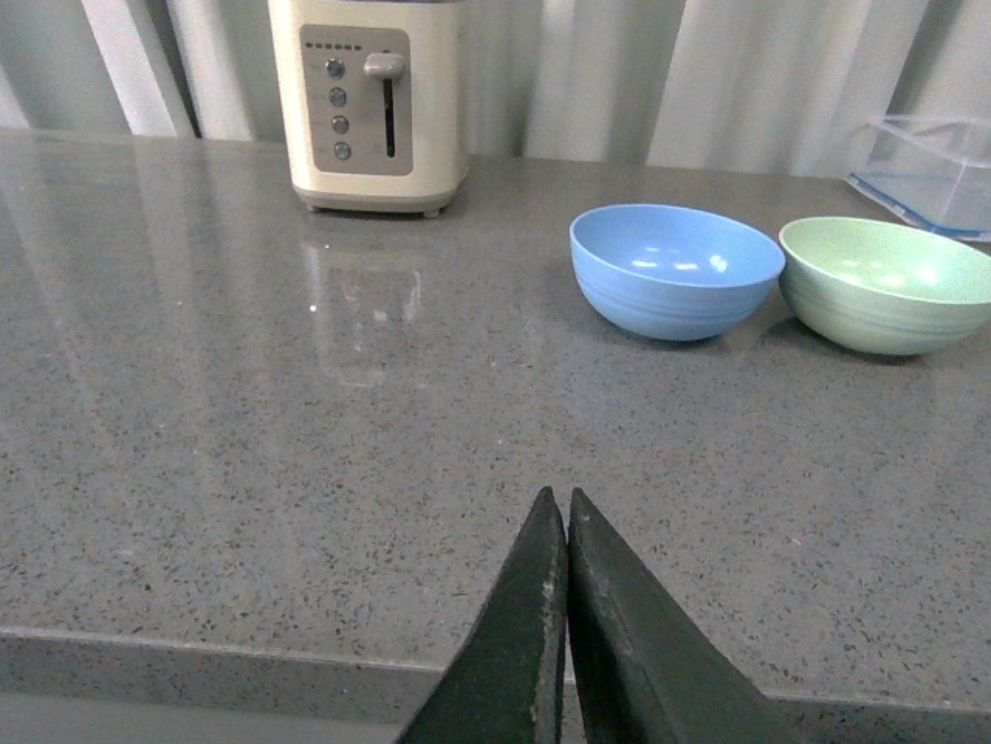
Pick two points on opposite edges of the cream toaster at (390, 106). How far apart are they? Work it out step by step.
Physical span ≈ 15.1 cm
Edges: (282, 108), (464, 106)
Span in pixels = √((464 - 282)² + (108 - 106)²) = 182 px
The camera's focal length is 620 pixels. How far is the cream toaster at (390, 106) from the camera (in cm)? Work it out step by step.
Depth = focal length × physical span / span in pixels = 620 × 15.1 / 182 = 51.4 cm
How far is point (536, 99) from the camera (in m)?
0.73
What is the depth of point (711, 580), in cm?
24.0
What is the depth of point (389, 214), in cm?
56.7
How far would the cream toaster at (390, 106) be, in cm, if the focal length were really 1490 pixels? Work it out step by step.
Depth = focal length × physical span / span in pixels = 1490 × 15.1 / 182 = 123.6 cm
